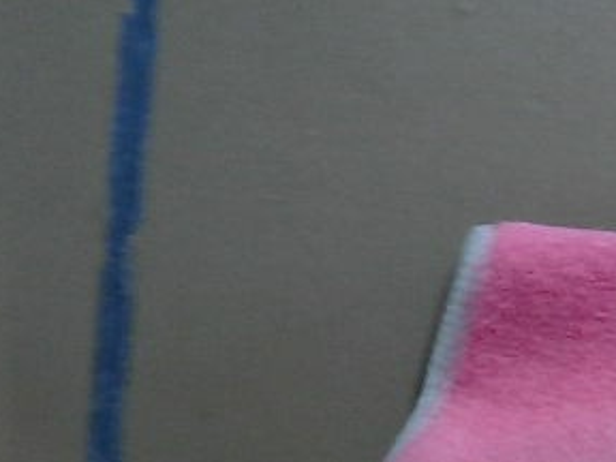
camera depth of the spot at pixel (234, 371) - 0.244 m
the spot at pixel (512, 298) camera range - 0.230 m
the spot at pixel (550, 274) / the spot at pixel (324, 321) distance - 0.056 m
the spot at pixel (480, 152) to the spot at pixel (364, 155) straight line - 0.028 m
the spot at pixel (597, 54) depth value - 0.238 m
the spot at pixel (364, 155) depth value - 0.245 m
